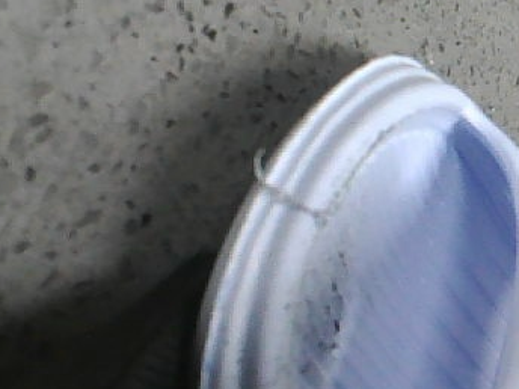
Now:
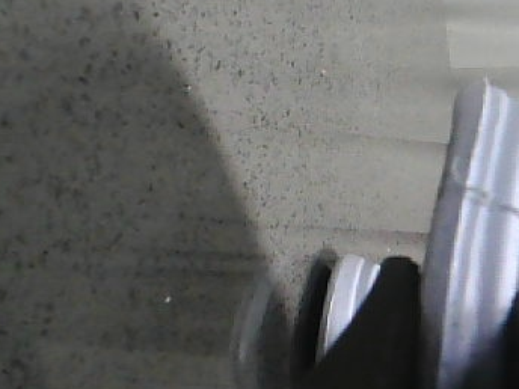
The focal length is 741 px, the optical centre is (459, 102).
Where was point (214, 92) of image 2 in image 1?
[517, 109]
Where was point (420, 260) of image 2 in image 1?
out of view
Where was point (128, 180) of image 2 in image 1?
hidden
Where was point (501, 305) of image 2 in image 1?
moved
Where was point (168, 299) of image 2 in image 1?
hidden
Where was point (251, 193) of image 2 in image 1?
out of view
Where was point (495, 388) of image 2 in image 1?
on the gripper
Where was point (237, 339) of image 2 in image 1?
out of view
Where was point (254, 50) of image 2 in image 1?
out of view
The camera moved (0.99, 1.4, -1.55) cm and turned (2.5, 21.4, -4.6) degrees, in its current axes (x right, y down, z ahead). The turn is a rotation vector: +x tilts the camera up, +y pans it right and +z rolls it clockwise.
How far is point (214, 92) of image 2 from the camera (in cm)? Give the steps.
Match in image 1: (517, 109)
Lens distortion: small
With the camera's turn undone = (517, 109) rotated by (-2.5, -21.4, 4.6) degrees = (231, 136)
Disparity in y = 136 - 92 = 44 px
Pixels from centre = 136 - 102 = 34 px
Depth = (focal length × move down - pixels from centre × move ahead) / disparity = (741 × 1.4 - 34 × (-1.55)) / 44 = (1037.4 - (-52.7)) / 44 = 1090.1 / 44 = 24.8 cm
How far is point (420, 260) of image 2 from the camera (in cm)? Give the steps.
Match in image 1: out of view, so can't triangulate
Estimated depth ≈ 61.9 cm
